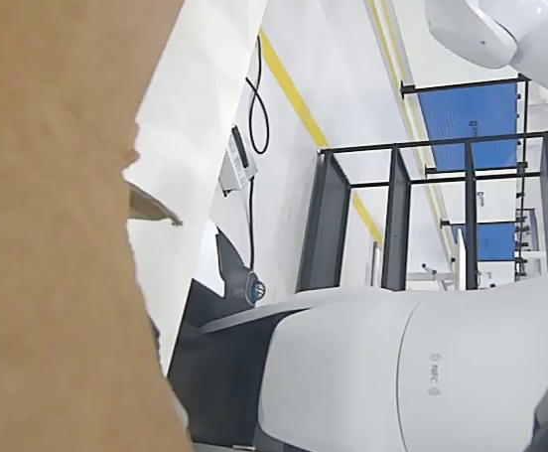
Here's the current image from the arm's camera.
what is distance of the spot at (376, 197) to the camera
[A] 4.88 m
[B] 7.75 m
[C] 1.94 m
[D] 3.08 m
D
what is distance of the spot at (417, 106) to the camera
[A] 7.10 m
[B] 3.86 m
B
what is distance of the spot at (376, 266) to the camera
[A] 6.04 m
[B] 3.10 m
B
